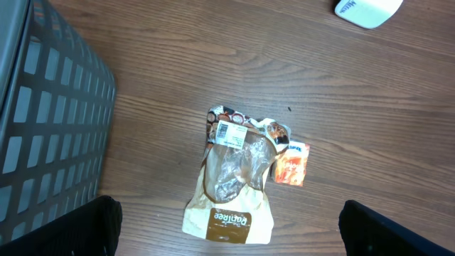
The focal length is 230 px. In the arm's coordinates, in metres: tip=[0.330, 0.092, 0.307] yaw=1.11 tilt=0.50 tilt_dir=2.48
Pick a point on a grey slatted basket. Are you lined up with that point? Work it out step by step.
Grey slatted basket: pixel (59, 89)
Where the gripper would land: (209, 154)
Gap right in the picture ~ -0.142 m
Gap up in the picture ~ 0.072 m
Picture right, in the arm's axes = (cos(yaw), sin(yaw)) = (cos(1.11), sin(1.11)) = (0.445, 0.896)
Picture up, in the arm's axes = (-sin(yaw), cos(yaw)) = (-0.896, 0.445)
Move = gap right * picture right + gap up * picture up = -0.142 * (0.445, 0.896) + 0.072 * (-0.896, 0.445) = (-0.128, -0.095) m
New position = tip + move = (0.330, 0.092) + (-0.128, -0.095) = (0.202, -0.003) m
Length of the move = sqrt((-0.128)**2 + (-0.095)**2) = 0.159 m
Lined up (within 0.02 m)? 0.159 >= 0.02, so no
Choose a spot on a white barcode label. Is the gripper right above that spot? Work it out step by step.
White barcode label: pixel (231, 131)
Where the gripper would land: (209, 154)
Gap right in the picture ~ 0.035 m
Gap up in the picture ~ 0.038 m
Picture right, in the arm's axes = (cos(yaw), sin(yaw)) = (cos(1.11), sin(1.11)) = (0.445, 0.896)
Picture up, in the arm's axes = (-sin(yaw), cos(yaw)) = (-0.896, 0.445)
Move = gap right * picture right + gap up * picture up = 0.035 * (0.445, 0.896) + 0.038 * (-0.896, 0.445) = (-0.018, 0.048) m
New position = tip + move = (0.330, 0.092) + (-0.018, 0.048) = (0.312, 0.140) m
Length of the move = sqrt((-0.018)**2 + 0.048**2) = 0.051 m
Lined up (within 0.02 m)? 0.051 >= 0.02, so no
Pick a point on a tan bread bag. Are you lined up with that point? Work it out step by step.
Tan bread bag: pixel (228, 215)
Where the gripper would land: (209, 154)
Gap right in the picture ~ 0.031 m
Gap up in the picture ~ -0.098 m
Picture right, in the arm's axes = (cos(yaw), sin(yaw)) = (cos(1.11), sin(1.11)) = (0.445, 0.896)
Picture up, in the arm's axes = (-sin(yaw), cos(yaw)) = (-0.896, 0.445)
Move = gap right * picture right + gap up * picture up = 0.031 * (0.445, 0.896) + (-0.098) * (-0.896, 0.445) = (0.102, -0.016) m
New position = tip + move = (0.330, 0.092) + (0.102, -0.016) = (0.432, 0.076) m
Length of the move = sqrt(0.102**2 + (-0.016)**2) = 0.103 m
Lined up (within 0.02 m)? 0.103 >= 0.02, so no
